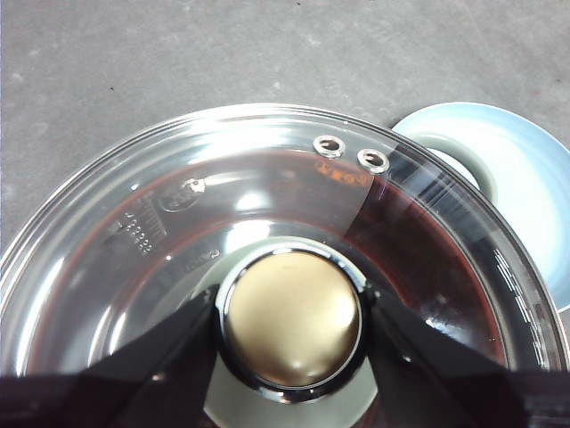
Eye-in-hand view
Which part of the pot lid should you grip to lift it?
The round knob on top

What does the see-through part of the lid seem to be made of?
It seems to be made of clear glass.

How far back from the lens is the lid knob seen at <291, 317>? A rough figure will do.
4 in

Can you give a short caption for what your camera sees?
Glass-lidded pot beside a pale blue dish

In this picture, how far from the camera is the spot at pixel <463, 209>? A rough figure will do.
8 in

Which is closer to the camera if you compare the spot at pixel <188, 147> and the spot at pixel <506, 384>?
The spot at pixel <506, 384>

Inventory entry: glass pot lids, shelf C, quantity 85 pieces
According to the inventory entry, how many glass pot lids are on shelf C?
The entry lists 85 pieces.

